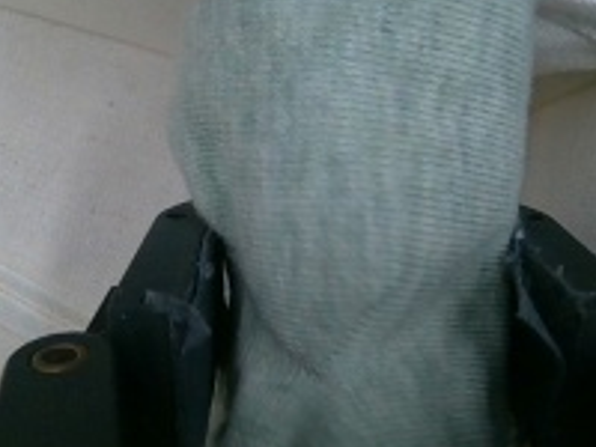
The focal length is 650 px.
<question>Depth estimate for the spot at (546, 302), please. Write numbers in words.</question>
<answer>Eight centimetres</answer>
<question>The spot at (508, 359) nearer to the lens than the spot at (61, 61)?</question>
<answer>Yes</answer>
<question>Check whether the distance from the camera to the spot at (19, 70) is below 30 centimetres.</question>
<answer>Yes</answer>
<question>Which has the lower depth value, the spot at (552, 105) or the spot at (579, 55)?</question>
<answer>The spot at (579, 55)</answer>
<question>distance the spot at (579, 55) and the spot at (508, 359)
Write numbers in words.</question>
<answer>Five centimetres</answer>
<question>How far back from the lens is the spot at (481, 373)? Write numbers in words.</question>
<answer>Eight centimetres</answer>
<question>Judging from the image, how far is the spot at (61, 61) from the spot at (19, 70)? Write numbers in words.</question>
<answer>One centimetre</answer>
